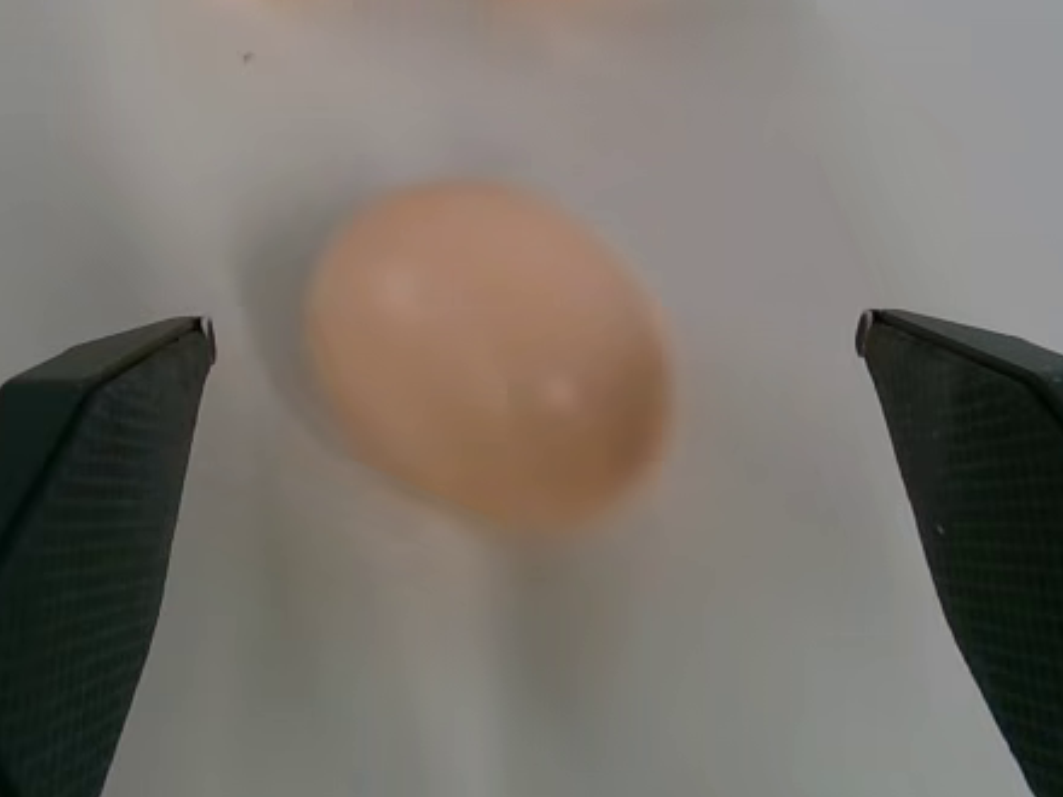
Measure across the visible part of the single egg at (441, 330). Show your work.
Physical span ~ 4.6 cm
Opposite edges: (312, 272), (664, 430)
Span in the image = sqrt((664 - 312)**2 + (430 - 272)**2) = 386 px
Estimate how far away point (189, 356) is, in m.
0.097
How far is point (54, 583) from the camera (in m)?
0.067
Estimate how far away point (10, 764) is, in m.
0.061
